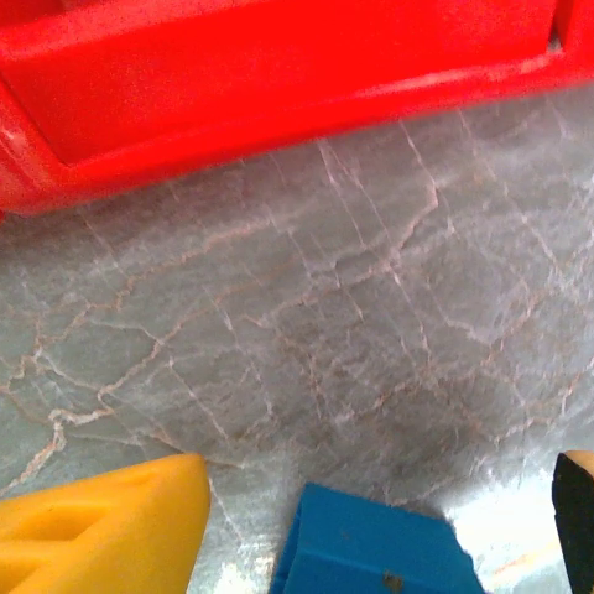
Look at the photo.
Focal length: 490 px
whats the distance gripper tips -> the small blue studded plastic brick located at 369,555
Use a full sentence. The Euclidean distance from the gripper fingertips to the small blue studded plastic brick located at 369,555 is 15 mm.
